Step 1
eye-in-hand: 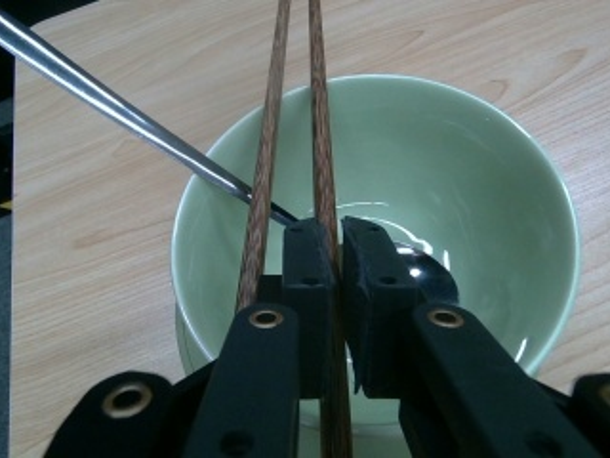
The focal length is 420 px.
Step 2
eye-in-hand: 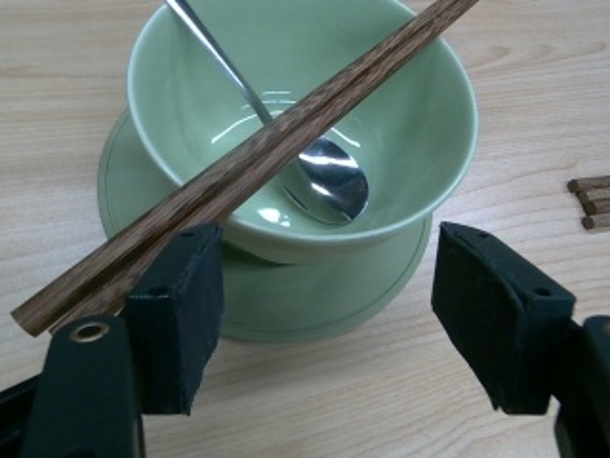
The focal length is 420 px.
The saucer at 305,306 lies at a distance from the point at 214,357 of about 0.04 m.
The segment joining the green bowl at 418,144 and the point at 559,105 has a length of 0.16 m.
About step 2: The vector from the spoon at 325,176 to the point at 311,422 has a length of 0.10 m.
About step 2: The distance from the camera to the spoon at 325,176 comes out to 0.17 m.
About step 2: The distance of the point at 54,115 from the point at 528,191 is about 0.25 m.
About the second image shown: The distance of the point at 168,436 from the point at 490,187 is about 0.20 m.
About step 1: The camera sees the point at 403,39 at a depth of 0.27 m.
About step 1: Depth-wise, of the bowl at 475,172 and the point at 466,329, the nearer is the point at 466,329.
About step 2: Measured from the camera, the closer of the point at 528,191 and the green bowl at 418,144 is the green bowl at 418,144.
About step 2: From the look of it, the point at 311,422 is 0.16 m from the camera.
